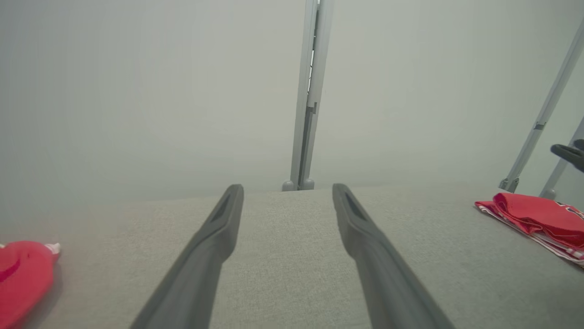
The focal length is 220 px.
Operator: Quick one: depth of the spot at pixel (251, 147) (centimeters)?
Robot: Approximately 67.0 cm
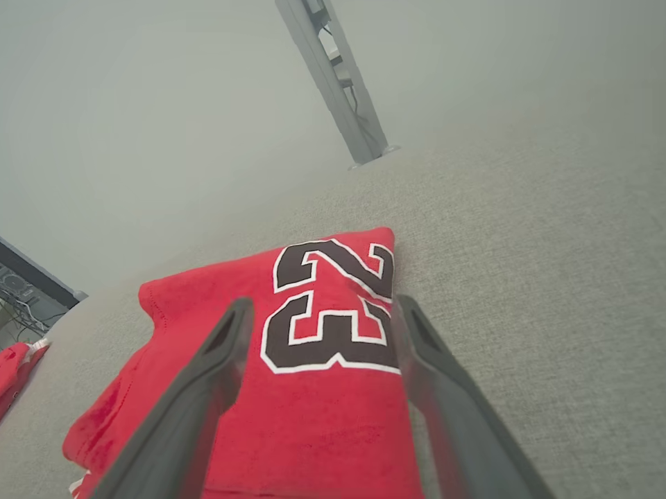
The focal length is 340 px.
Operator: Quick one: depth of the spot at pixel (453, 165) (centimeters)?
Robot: Approximately 27.8 cm
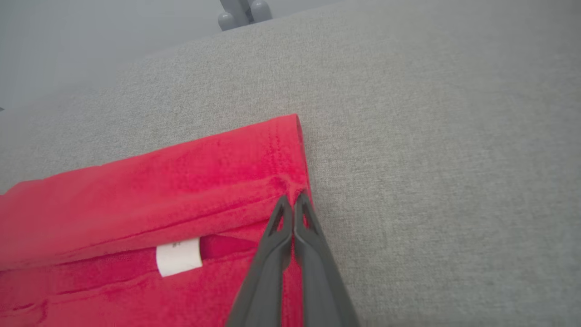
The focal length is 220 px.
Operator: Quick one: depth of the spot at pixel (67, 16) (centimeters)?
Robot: Approximately 45.9 cm
